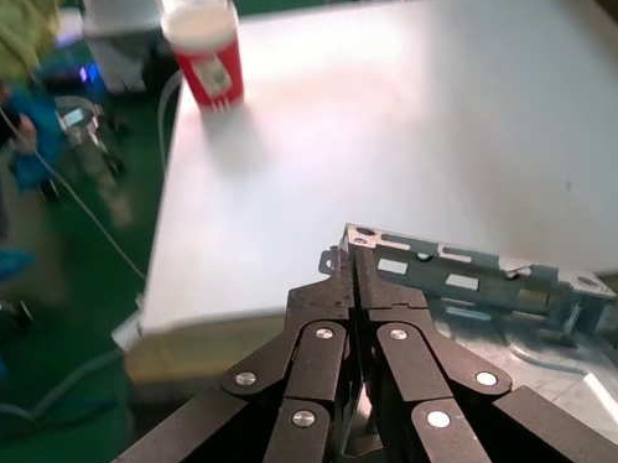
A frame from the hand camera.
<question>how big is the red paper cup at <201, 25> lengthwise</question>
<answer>~11.4 centimeters</answer>
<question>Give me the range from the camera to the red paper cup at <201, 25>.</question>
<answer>~56.7 centimeters</answer>
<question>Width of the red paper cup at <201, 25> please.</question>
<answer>~6.5 centimeters</answer>
